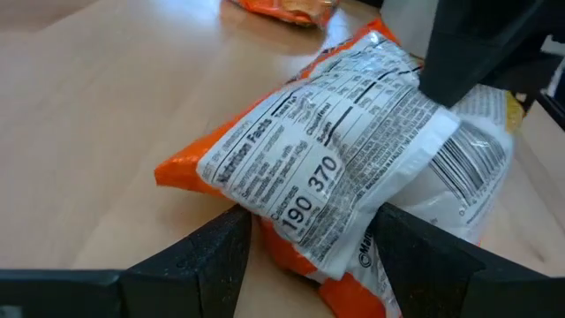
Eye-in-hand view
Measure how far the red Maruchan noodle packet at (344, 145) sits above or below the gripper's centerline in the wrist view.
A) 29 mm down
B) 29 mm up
B

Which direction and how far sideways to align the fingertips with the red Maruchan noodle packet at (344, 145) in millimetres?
9 mm right.

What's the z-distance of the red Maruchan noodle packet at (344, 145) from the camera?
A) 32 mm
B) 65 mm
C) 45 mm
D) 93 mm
D

